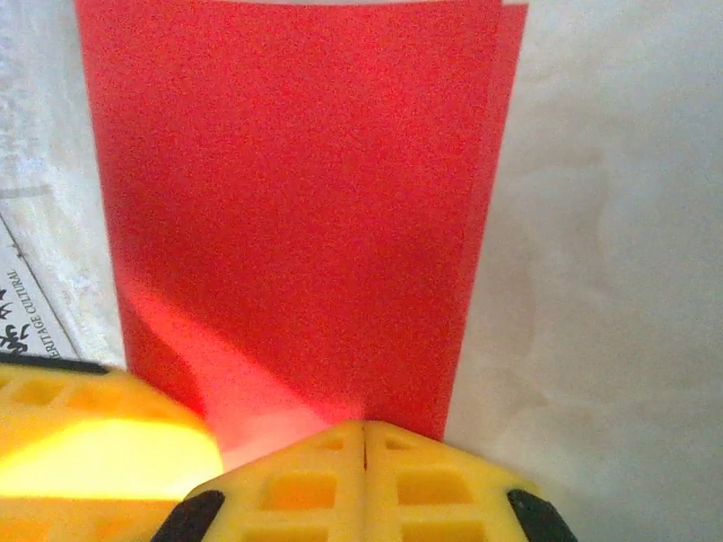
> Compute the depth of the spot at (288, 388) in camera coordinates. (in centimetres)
10.8 cm
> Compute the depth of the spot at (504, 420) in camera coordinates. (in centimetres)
7.0 cm
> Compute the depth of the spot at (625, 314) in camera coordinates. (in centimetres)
5.4 cm
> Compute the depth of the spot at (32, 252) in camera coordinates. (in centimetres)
28.9 cm
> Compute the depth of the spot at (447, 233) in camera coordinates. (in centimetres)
6.8 cm
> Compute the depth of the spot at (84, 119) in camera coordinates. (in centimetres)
16.4 cm
